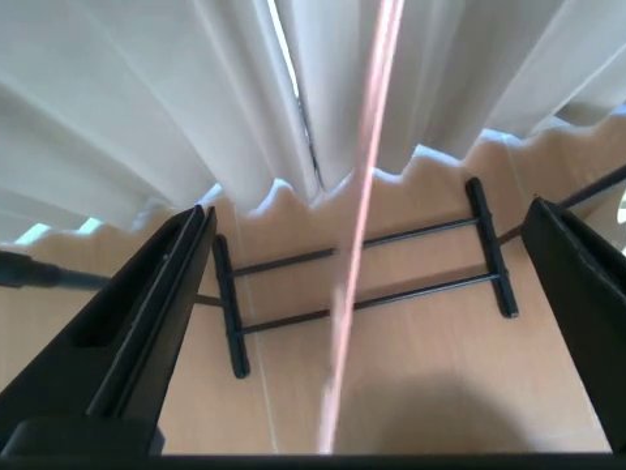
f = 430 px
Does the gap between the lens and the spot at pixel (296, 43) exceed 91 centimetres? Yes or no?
no
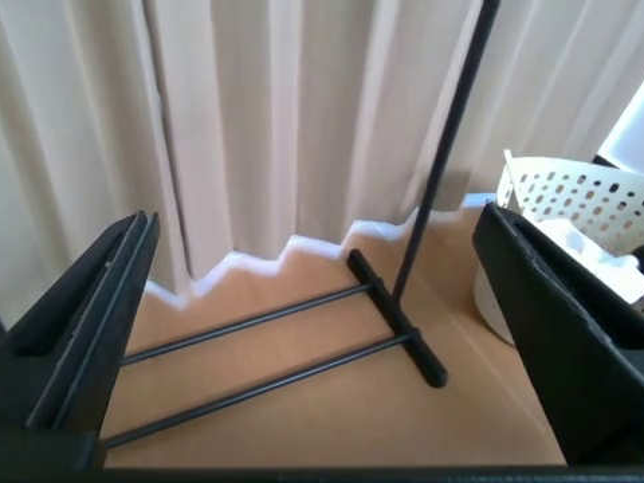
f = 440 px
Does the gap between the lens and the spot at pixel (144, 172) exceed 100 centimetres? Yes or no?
no
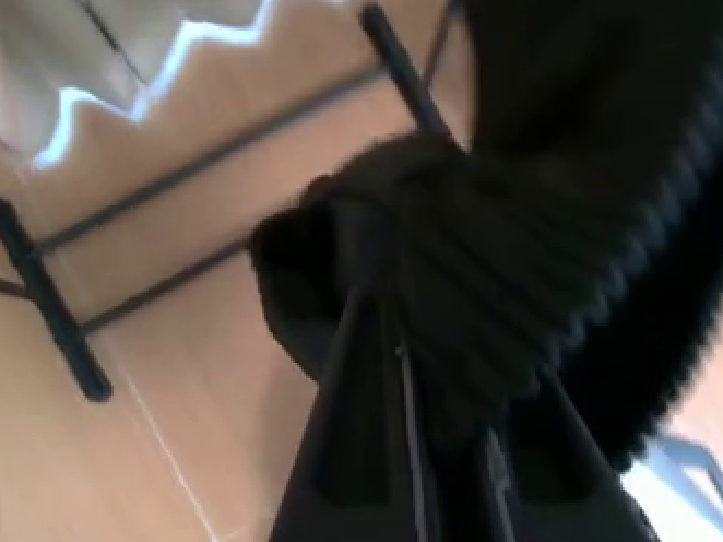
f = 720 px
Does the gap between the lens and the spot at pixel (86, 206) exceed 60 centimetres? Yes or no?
yes
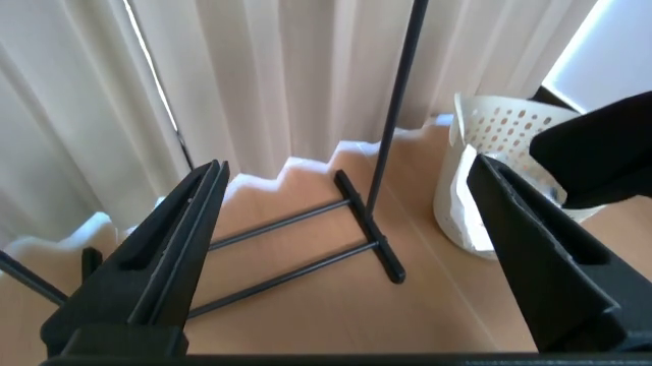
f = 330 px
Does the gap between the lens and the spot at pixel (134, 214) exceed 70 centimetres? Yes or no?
yes
